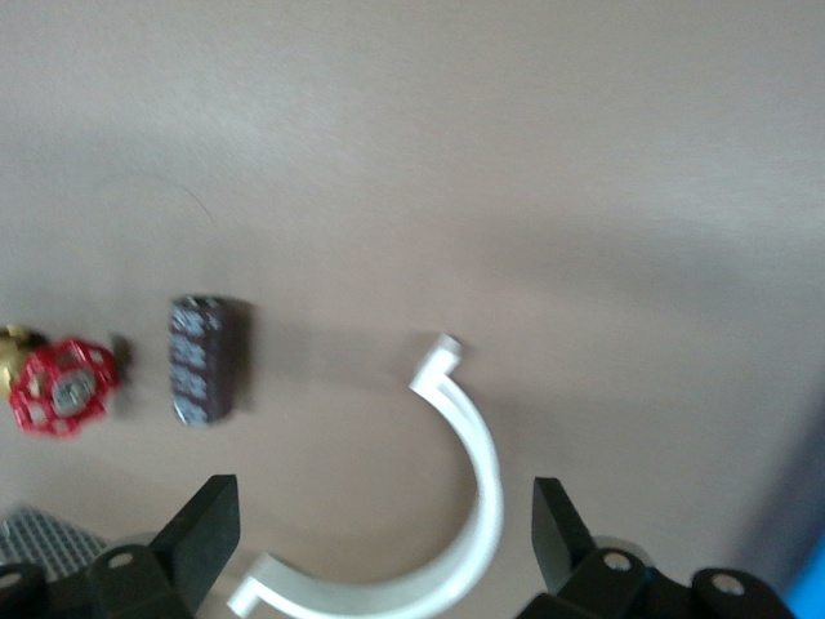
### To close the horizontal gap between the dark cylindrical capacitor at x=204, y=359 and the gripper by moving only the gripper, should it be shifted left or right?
left

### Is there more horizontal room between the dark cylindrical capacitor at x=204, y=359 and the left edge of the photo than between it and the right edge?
no

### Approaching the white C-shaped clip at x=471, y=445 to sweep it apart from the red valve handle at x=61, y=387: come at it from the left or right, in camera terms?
left

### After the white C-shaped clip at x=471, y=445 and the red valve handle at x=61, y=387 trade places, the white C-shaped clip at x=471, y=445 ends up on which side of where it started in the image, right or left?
left

